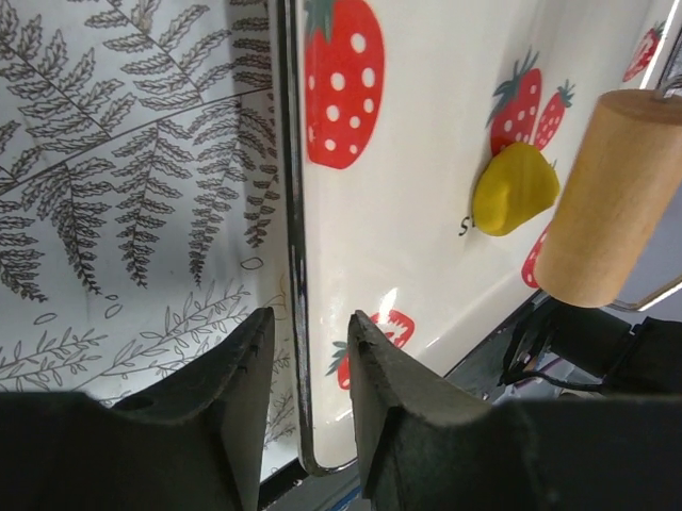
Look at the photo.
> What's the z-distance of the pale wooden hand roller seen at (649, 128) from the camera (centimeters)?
approximately 16.9 centimetres
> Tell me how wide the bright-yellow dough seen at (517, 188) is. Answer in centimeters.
approximately 4.7 centimetres
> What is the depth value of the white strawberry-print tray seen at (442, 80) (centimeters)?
approximately 17.4 centimetres
